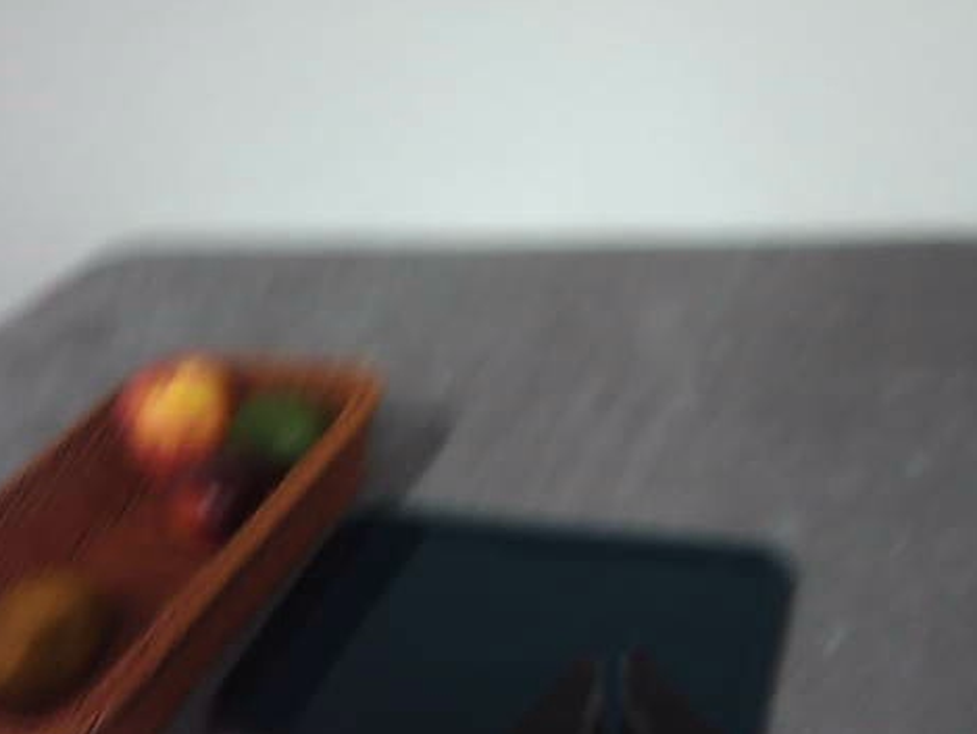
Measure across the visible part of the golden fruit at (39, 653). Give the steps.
Actual size ≈ 5.9 cm
Edge pixels: (3, 596), (64, 693)
Size in the image = sqrt((64 - 3)^2 + (693 - 596)^2) = 115 px
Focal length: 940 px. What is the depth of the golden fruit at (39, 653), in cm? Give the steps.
Distance from the camera = focal length * actual size / size in the image = 940 * 5.9 / 115 = 48.2 cm
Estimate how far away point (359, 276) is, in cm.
84.0
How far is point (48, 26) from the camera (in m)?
0.851
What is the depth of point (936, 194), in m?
0.695
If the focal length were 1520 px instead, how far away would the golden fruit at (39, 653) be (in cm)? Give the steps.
Distance from the camera = focal length * actual size / size in the image = 1520 * 5.9 / 115 = 78.0 cm
